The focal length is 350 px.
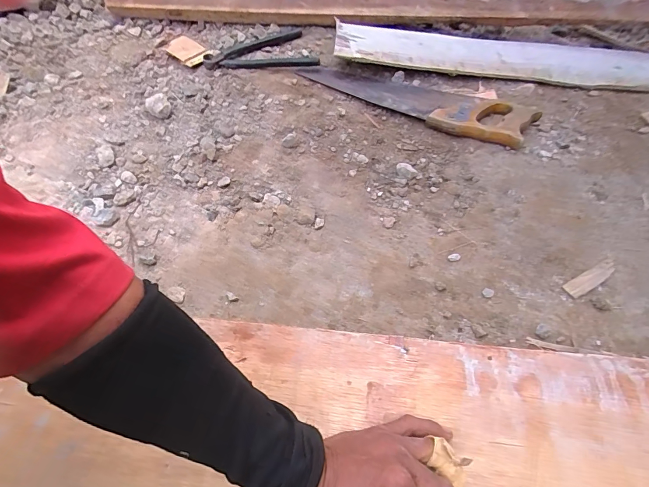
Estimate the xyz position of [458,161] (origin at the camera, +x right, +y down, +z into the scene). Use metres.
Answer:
(0.233, -0.142, 0.603)

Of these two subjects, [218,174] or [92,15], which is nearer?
[218,174]

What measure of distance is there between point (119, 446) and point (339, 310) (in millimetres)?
281

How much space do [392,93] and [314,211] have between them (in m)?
0.323

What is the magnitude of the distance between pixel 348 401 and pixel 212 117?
60.9 cm

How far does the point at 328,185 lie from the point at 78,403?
455mm

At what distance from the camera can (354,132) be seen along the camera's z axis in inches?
25.96

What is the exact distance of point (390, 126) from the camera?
0.670 meters

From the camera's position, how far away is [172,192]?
1.994ft

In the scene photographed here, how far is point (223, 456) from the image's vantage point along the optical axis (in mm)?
258

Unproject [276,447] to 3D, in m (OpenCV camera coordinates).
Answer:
(-0.037, 0.157, 0.267)

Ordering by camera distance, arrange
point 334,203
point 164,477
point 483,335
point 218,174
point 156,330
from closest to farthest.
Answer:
1. point 156,330
2. point 164,477
3. point 483,335
4. point 334,203
5. point 218,174

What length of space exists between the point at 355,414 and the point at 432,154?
0.462m

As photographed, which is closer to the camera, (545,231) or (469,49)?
(545,231)

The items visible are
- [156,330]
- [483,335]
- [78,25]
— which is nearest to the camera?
[156,330]

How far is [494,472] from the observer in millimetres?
325

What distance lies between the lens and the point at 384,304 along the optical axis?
0.479 m

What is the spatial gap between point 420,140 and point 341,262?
0.975 ft

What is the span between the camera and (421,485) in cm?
28.2

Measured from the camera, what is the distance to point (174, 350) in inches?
9.99

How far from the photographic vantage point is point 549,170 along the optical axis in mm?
584

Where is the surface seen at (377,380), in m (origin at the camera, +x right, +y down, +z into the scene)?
(0.057, 0.147, 0.373)

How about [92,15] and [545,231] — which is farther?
[92,15]
